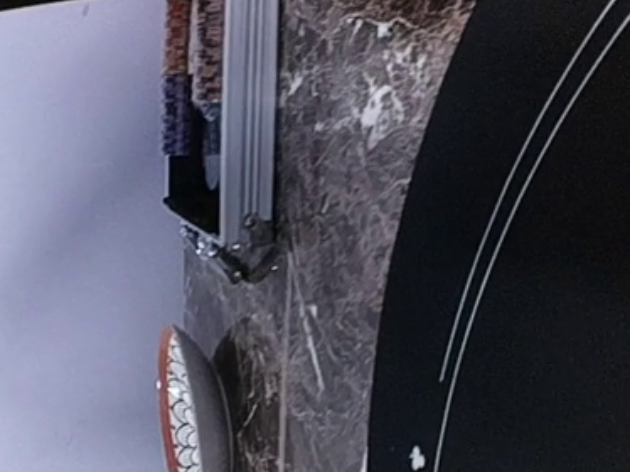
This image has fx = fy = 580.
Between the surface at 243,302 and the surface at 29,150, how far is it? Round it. They're about 33 centimeters apart.
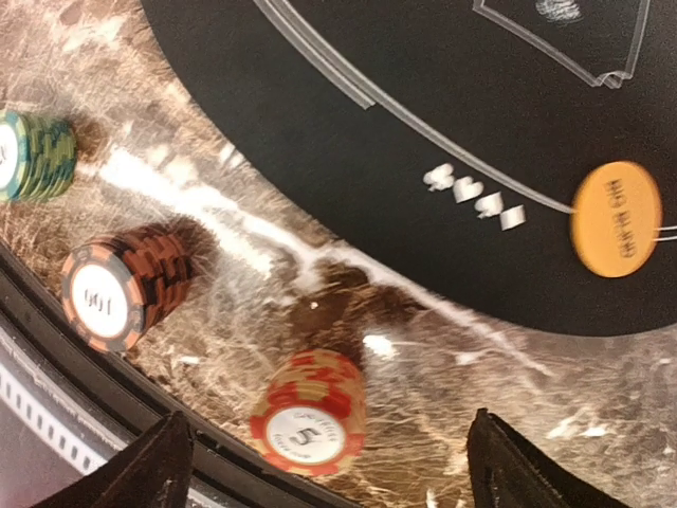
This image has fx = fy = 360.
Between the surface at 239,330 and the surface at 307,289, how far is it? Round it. They're about 3 centimeters apart.
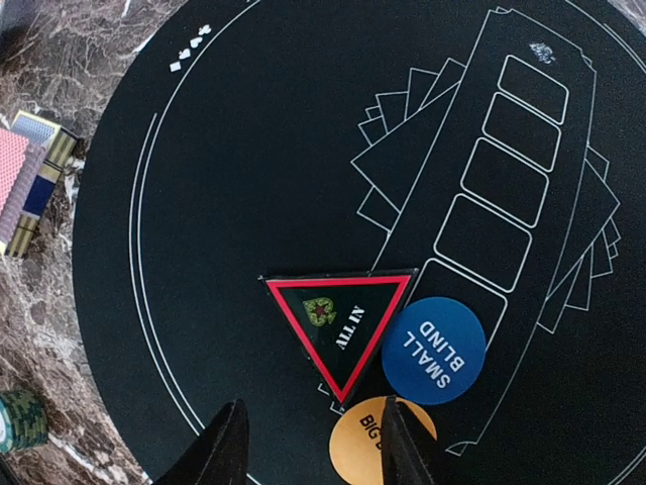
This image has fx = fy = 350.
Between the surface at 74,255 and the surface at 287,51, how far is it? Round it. They're about 17 centimeters apart.
